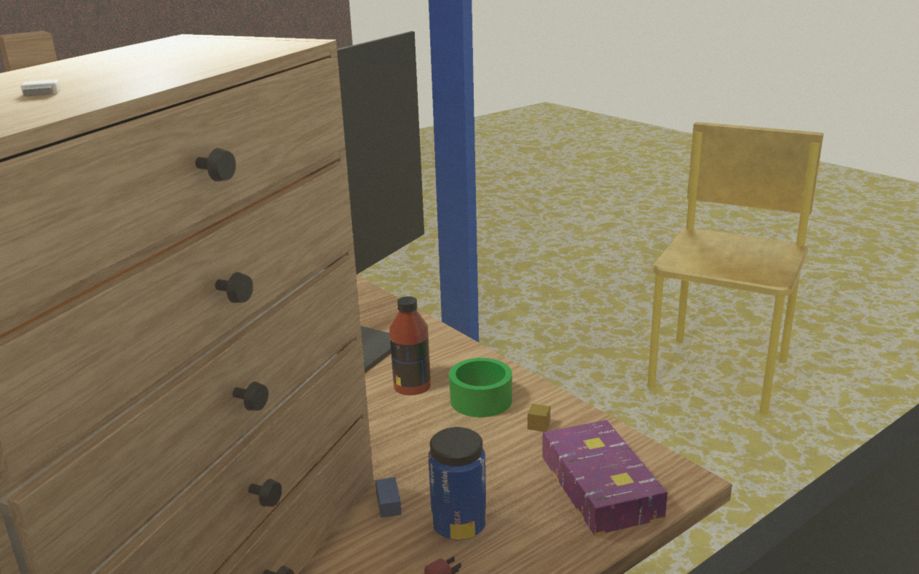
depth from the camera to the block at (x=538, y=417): 1211 millimetres.
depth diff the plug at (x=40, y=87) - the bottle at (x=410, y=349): -628 millimetres.
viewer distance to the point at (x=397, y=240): 1541 millimetres.
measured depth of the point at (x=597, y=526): 1011 millimetres.
